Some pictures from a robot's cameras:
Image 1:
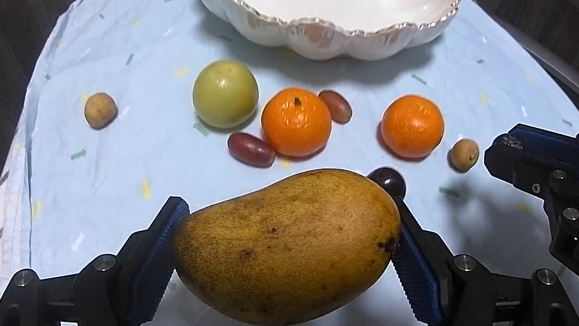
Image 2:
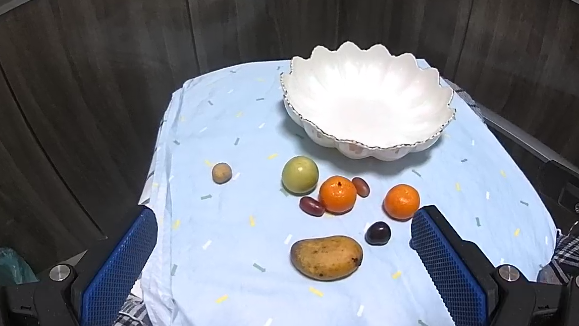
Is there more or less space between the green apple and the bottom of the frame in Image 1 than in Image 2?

more

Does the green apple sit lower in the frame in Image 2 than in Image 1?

yes

